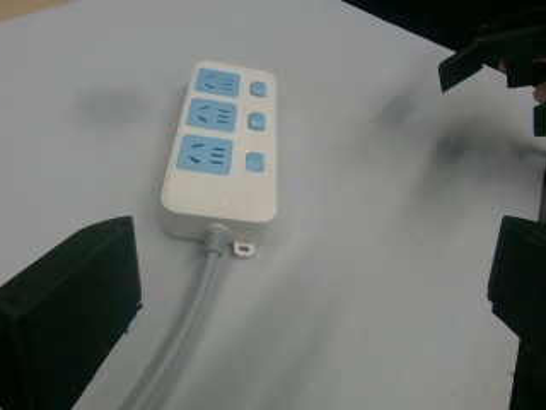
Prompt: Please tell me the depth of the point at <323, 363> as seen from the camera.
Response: 203 millimetres

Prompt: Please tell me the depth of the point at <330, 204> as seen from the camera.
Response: 277 millimetres

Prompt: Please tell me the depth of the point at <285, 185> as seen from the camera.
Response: 280 millimetres

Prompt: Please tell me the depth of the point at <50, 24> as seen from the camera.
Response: 351 millimetres

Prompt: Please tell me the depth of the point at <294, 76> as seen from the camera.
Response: 375 millimetres

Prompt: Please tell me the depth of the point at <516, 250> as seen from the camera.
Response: 77 millimetres

